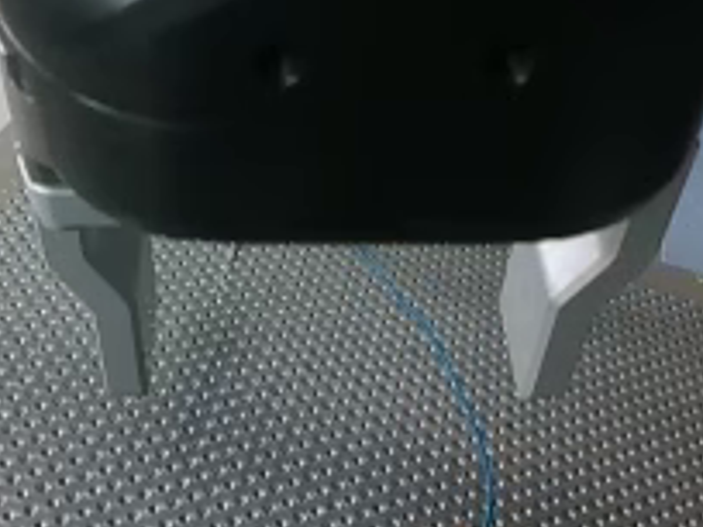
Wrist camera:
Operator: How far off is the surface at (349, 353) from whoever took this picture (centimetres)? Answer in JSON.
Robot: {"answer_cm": 83.5}
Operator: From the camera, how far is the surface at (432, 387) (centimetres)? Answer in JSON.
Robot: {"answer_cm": 82.4}
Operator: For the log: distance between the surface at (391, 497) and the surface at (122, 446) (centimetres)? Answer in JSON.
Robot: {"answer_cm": 18.5}
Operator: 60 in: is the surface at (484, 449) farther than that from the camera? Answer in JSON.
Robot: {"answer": false}
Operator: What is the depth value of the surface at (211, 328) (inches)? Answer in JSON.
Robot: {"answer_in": 32.1}
